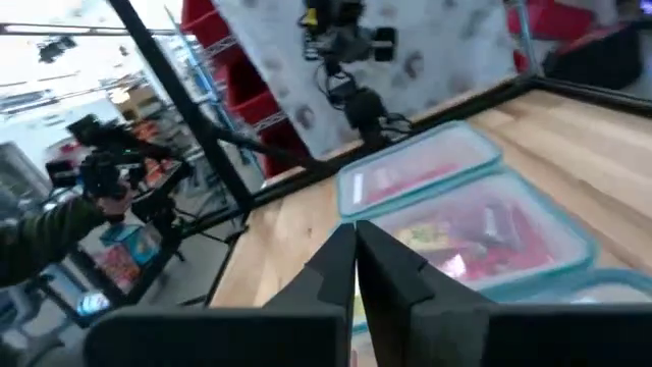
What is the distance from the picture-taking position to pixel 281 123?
1.473 m

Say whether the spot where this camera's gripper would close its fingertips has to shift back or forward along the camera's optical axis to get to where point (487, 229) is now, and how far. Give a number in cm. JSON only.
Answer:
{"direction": "forward", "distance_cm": 25.6}

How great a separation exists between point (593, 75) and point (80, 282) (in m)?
4.094

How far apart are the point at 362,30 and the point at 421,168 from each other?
0.955 ft

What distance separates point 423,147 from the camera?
0.565 m

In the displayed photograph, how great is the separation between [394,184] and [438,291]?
44.7 cm

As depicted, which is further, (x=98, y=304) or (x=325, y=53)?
(x=98, y=304)

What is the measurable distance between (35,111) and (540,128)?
4725 mm

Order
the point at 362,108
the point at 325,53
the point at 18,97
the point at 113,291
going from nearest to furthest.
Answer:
the point at 325,53 < the point at 362,108 < the point at 113,291 < the point at 18,97

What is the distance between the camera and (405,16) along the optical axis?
1.268 meters

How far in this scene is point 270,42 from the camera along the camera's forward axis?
1.238m

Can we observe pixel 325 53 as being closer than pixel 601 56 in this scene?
Yes

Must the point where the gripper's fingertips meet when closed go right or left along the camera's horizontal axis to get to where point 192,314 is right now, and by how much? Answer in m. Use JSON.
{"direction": "left", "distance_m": 0.025}

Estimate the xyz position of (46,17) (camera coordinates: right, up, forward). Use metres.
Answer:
(-3.036, 1.818, 3.571)

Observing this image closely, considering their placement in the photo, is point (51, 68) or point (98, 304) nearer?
point (98, 304)

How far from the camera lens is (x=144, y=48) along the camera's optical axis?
2.354 ft

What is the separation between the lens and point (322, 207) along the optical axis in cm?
69.1

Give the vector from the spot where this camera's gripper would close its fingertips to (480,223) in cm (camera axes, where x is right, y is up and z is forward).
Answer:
(16.6, -2.6, 26.6)

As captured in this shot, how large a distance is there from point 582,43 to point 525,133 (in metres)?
2.788

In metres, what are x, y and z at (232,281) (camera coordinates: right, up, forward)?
(-0.165, -0.173, 0.590)

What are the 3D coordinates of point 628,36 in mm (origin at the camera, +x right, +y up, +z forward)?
(2269, 1113, 2459)

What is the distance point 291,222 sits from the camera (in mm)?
692

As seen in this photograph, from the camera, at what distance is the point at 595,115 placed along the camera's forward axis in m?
0.540

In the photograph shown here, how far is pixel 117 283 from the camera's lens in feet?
7.612

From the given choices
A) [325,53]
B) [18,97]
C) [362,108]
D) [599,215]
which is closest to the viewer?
[599,215]

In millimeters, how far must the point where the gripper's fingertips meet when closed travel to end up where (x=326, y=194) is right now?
634

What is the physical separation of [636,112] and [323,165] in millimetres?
587
